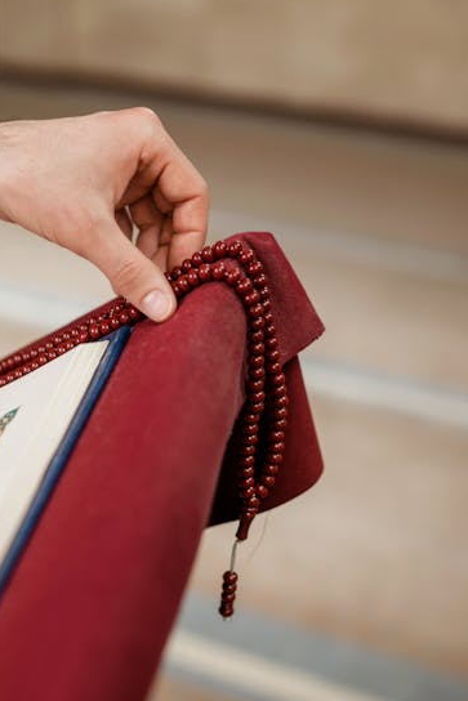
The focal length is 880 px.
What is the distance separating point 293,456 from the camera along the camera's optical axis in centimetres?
55

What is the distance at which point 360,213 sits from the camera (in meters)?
2.86

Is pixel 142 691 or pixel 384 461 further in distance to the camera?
pixel 384 461

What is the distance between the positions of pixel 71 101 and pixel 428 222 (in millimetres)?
1748

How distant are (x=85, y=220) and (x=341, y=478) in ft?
3.86

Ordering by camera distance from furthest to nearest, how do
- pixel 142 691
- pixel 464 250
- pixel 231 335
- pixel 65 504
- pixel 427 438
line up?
pixel 464 250 > pixel 427 438 > pixel 231 335 > pixel 65 504 > pixel 142 691

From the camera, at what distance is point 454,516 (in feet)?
5.14

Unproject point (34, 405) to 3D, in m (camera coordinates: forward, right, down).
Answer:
(0.45, -0.10, 0.03)

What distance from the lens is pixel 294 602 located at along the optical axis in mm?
1340

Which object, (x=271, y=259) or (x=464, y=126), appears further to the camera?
(x=464, y=126)

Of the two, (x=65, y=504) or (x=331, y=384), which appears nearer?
(x=65, y=504)

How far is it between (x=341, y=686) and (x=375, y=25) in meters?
3.19

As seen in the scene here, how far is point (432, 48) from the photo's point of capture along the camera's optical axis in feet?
12.2

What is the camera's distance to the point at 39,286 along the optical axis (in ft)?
7.37

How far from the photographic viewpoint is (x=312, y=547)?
1.45 m

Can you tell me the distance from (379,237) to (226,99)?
1.64m

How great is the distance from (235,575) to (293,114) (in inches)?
143

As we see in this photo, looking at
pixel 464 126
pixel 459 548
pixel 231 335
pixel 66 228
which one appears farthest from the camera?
pixel 464 126

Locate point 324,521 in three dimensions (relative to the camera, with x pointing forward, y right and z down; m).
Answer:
(1.51, 0.16, 0.30)

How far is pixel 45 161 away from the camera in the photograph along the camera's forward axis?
0.53 metres

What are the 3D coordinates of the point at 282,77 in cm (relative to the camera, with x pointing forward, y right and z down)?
(396, 22, -121)

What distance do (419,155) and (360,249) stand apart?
1.14 metres

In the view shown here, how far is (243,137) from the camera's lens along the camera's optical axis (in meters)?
3.53
